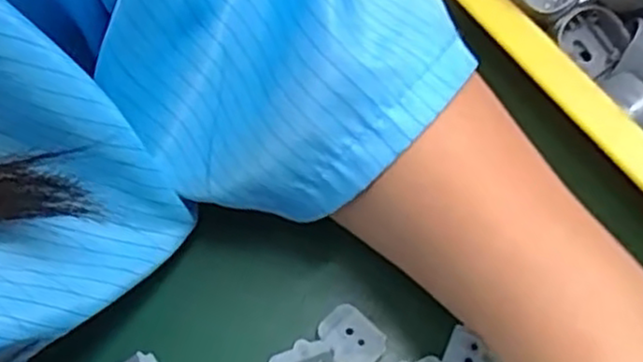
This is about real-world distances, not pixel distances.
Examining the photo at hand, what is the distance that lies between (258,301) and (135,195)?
2.33 inches

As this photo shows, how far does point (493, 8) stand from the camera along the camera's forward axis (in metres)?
0.267

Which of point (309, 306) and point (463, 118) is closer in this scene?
point (463, 118)

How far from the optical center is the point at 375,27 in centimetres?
21.6

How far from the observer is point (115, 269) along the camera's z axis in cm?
21.7

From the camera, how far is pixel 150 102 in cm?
23.3

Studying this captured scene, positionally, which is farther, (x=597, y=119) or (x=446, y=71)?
(x=597, y=119)

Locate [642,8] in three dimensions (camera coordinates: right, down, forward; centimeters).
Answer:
(11.4, -6.1, 26.4)

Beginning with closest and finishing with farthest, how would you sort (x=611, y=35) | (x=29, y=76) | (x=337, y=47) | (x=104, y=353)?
1. (x=29, y=76)
2. (x=337, y=47)
3. (x=104, y=353)
4. (x=611, y=35)

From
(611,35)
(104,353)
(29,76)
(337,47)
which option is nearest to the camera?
(29,76)

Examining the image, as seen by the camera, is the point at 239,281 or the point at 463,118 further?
the point at 239,281

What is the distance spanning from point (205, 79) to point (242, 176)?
36 millimetres

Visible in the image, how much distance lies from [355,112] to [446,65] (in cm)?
3.4

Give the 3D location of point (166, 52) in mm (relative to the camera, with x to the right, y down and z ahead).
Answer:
(-48, -40, 225)

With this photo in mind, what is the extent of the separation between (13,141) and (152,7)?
5.4 cm

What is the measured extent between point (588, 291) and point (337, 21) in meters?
0.098

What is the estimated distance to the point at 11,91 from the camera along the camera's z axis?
0.180 m

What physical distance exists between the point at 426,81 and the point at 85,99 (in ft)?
0.315

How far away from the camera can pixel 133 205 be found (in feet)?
0.744

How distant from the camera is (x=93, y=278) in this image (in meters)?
0.210

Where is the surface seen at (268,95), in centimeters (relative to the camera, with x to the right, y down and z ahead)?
(-1.6, -2.5, 21.6)

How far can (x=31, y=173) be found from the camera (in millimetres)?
190

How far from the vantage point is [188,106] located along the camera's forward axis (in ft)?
0.782
